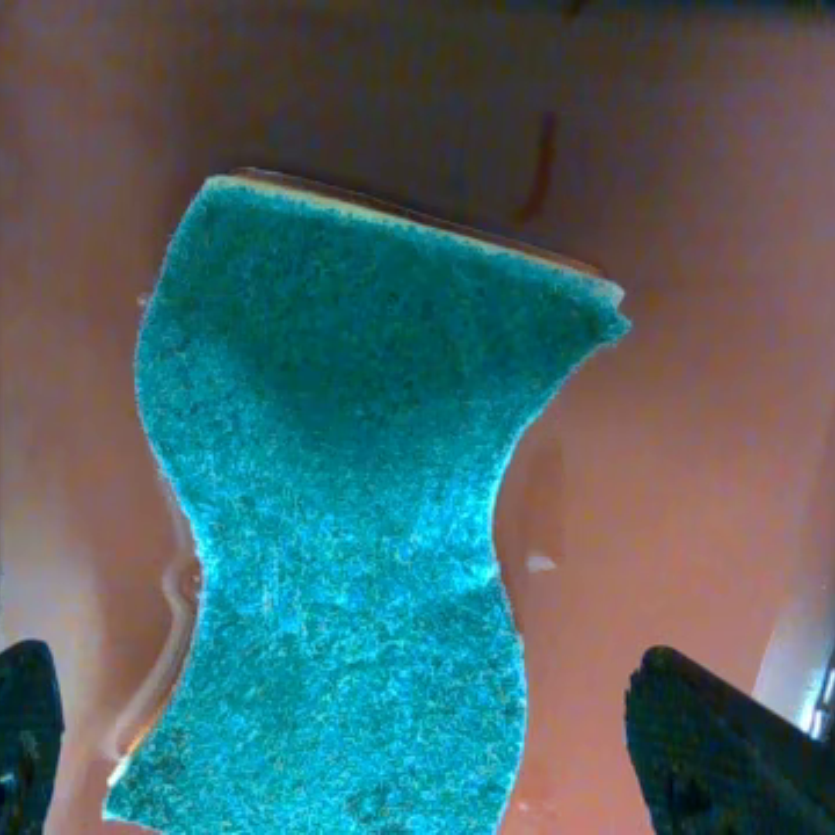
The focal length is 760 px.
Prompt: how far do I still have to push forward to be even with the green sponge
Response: 1.5 inches

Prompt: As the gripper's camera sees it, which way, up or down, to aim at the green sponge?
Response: Up

